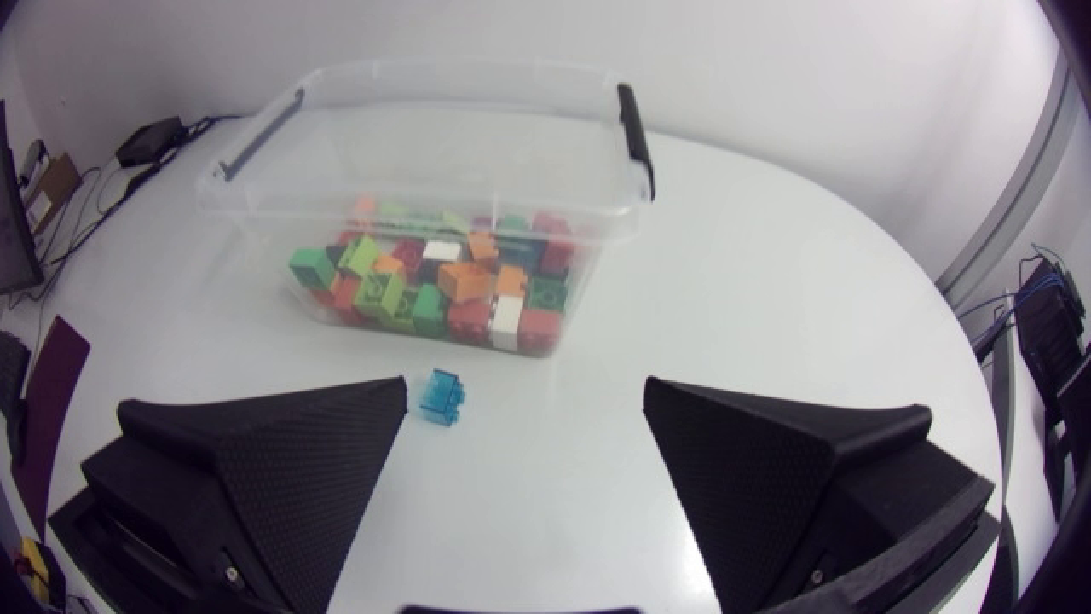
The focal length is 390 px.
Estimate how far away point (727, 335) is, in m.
0.337
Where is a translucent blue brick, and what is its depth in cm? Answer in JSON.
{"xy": [445, 394], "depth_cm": 26.3}
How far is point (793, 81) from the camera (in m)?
0.438
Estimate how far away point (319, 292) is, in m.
0.273
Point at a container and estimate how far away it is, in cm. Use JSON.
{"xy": [384, 188], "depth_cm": 16.6}
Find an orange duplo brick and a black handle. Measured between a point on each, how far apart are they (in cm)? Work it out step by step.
Orange duplo brick: at (464, 275), depth: about 23.0 cm
Black handle: at (631, 113), depth: about 21.9 cm
Gap across the image: about 14.4 cm
Depth gap = 23.0 - 21.9 = 1.1 cm
Total distance = sqrt(gap across the image^2 + depth gap^2) = sqrt(14.4^2 + 1.1^2) = 14.4 cm
